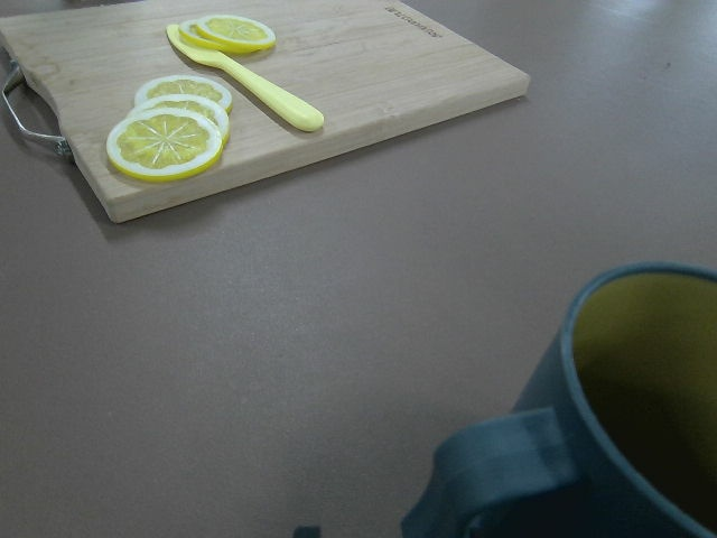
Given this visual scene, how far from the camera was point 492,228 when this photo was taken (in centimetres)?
30.0

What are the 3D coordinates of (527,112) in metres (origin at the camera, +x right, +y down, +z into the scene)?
(0.130, -0.123, 0.403)

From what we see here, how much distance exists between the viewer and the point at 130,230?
0.265 m

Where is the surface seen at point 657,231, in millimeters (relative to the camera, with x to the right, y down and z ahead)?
(181, -25, 316)

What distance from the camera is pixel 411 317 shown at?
0.809 ft

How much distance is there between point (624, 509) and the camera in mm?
104

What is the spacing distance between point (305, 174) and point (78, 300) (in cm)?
14.3

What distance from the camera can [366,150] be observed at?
0.340m

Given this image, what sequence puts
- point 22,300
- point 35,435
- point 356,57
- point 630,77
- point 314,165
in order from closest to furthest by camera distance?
point 35,435
point 22,300
point 314,165
point 356,57
point 630,77

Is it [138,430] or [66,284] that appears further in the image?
[66,284]

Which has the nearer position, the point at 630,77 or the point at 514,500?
the point at 514,500

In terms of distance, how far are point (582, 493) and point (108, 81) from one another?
1.134 feet

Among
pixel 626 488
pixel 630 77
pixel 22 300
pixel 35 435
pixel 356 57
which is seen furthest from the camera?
pixel 630 77

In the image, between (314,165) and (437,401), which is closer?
(437,401)

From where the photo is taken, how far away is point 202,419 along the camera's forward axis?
199mm

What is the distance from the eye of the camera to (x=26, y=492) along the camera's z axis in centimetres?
17.4

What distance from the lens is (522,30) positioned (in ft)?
1.708

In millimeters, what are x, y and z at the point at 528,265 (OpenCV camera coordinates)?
(91, -4, 282)

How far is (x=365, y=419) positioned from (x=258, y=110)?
8.23 inches

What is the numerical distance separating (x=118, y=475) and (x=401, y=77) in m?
0.315

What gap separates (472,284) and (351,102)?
0.157 metres

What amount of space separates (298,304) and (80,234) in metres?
0.116

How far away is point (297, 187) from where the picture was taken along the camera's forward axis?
304 mm
